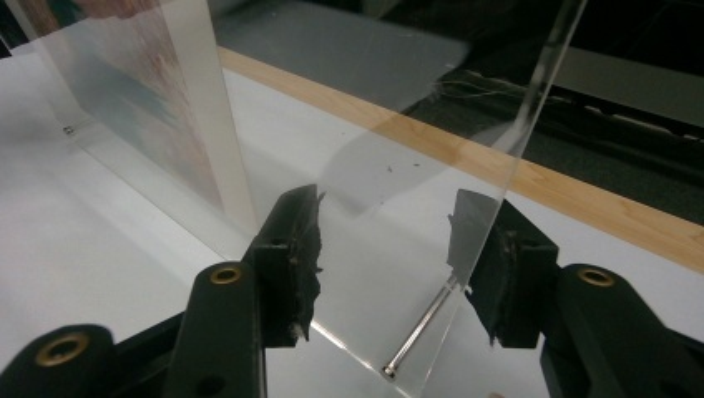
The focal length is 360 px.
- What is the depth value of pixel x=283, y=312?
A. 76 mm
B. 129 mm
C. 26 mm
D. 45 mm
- A
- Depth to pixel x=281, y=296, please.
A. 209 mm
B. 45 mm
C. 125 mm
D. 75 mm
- D
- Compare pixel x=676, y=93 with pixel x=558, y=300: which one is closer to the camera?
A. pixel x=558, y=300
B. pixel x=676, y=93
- A
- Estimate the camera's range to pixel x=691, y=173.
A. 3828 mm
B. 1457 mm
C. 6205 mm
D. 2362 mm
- B
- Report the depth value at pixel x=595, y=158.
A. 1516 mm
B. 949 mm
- A
